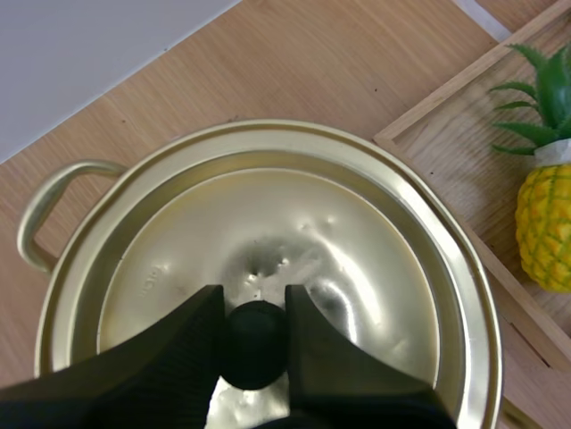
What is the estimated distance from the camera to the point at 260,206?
0.477 ft

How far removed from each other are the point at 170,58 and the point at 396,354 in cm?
23.5

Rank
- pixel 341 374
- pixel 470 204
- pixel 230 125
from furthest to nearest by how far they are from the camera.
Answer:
pixel 470 204 > pixel 230 125 > pixel 341 374

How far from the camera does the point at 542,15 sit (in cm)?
21.2

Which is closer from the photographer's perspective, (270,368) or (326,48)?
(270,368)

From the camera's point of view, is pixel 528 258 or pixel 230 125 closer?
pixel 230 125

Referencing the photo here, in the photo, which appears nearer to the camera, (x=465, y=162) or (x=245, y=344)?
(x=245, y=344)

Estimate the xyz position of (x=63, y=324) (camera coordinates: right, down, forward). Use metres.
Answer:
(-0.089, 0.045, 0.135)

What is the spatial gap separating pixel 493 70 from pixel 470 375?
18.7 centimetres

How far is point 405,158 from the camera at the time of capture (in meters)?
0.198

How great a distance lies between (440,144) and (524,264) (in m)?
0.082

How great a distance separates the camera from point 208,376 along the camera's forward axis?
107mm

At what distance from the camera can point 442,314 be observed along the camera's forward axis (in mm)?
132

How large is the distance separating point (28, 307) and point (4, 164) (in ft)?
0.328

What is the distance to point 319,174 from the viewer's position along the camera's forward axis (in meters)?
0.143

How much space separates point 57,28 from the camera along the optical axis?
10.17 inches

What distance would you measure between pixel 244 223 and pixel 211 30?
0.174 metres

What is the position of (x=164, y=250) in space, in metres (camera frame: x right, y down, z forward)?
(-0.052, 0.017, 0.145)

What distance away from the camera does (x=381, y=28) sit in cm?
24.3

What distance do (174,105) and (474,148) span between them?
19.7 cm

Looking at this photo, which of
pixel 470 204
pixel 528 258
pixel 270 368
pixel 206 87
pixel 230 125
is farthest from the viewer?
pixel 206 87

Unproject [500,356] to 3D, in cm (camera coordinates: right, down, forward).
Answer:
(7.8, 5.4, 12.7)

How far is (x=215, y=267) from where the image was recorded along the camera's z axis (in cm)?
14.6
